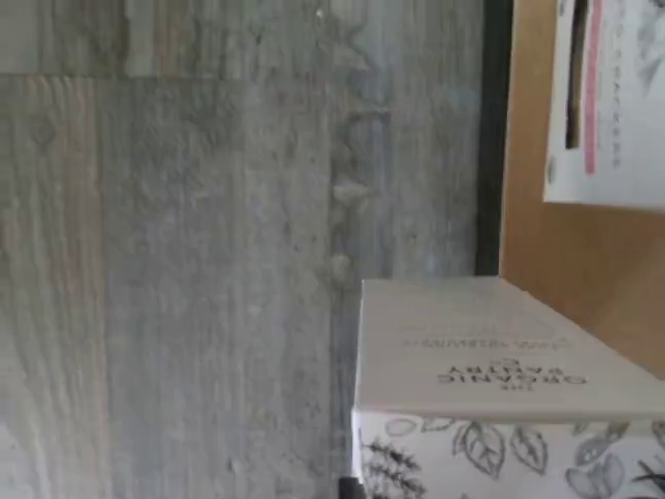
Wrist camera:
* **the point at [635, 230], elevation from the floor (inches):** 2.9
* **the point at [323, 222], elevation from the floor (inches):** 0.0
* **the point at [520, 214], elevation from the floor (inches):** 2.7
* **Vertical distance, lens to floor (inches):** 15.8
